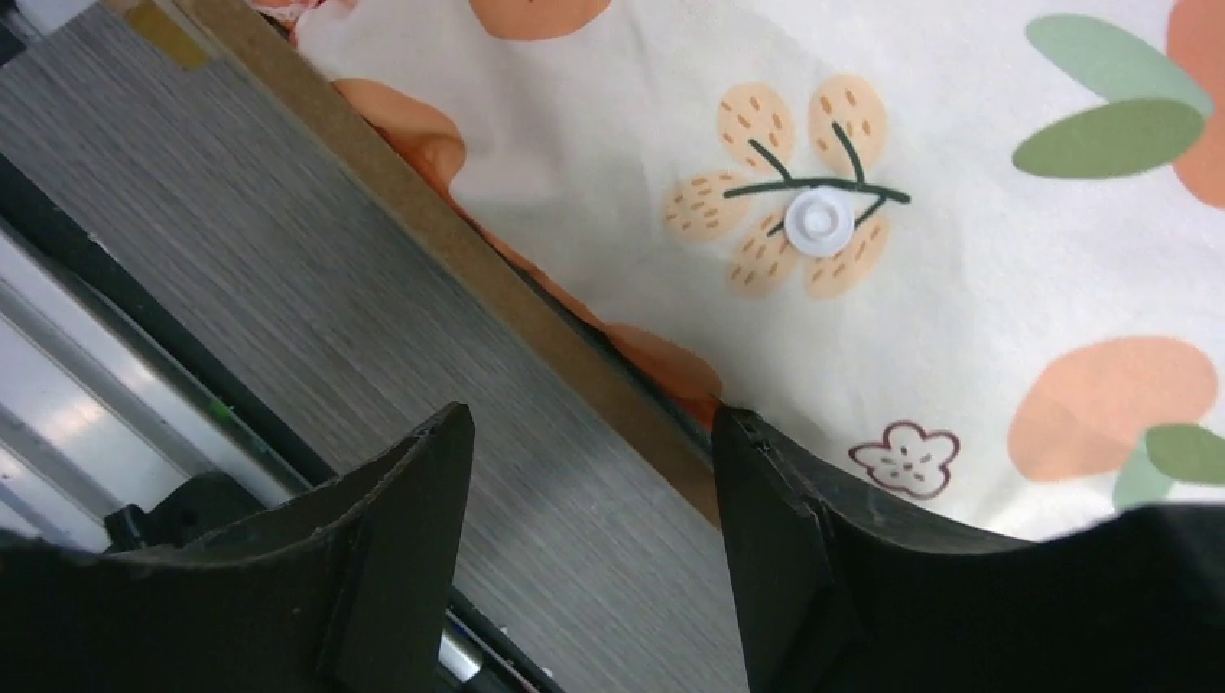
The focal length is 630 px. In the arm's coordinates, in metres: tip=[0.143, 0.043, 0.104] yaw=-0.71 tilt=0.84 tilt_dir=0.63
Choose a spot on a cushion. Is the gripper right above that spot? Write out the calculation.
Cushion: pixel (939, 217)
Going straight down, the gripper lands at: (540, 378)
Error right in the image ~ 0.070 m
Error up in the image ~ 0.048 m
Image right, in the arm's axes = (cos(yaw), sin(yaw)) = (cos(-0.71), sin(-0.71)) = (0.758, -0.652)
Image up, in the arm's axes = (-sin(yaw), cos(yaw)) = (0.652, 0.758)
Move = error right * image right + error up * image up = 0.070 * (0.758, -0.652) + 0.048 * (0.652, 0.758) = (0.084, -0.009) m
New position = tip + move = (0.143, 0.043) + (0.084, -0.009) = (0.227, 0.034) m
Distance to move = sqrt(0.084**2 + (-0.009)**2) = 0.084 m
Lined up (within 0.02 m)? 0.084 >= 0.02, so no
